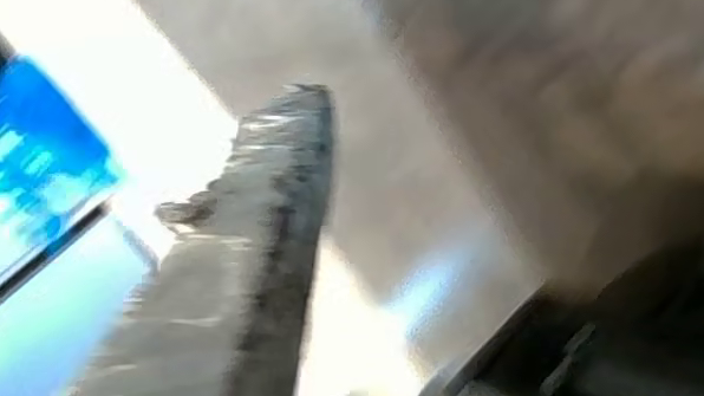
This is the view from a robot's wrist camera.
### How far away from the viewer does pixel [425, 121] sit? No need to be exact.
716 millimeters.

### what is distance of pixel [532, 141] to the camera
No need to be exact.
620 millimeters.

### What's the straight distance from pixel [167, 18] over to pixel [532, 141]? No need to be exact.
573 millimeters.

